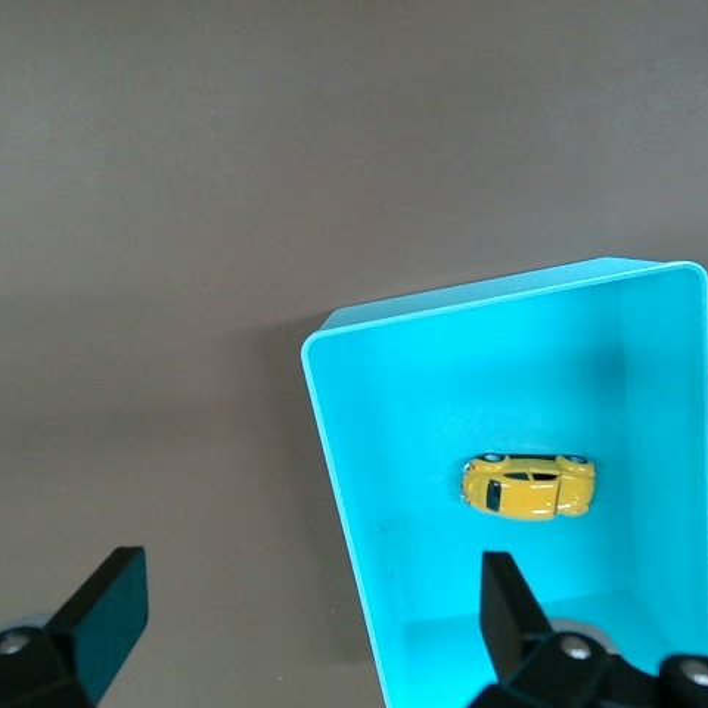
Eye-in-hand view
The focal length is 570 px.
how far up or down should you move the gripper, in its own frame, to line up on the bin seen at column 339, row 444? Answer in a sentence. The up/down move of the end effector in its own frame that lines it up with the bin seen at column 339, row 444 is 2.8 centimetres down.
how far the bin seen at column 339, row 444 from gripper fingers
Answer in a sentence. The gap between the jaw tips and the bin seen at column 339, row 444 is about 23.0 centimetres.
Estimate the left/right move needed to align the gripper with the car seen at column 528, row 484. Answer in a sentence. The lateral move that lines the hand up with the car seen at column 528, row 484 is 14.7 centimetres right.
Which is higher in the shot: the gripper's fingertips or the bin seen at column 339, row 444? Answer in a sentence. The bin seen at column 339, row 444 is higher in the shot.
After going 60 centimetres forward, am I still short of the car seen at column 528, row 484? No
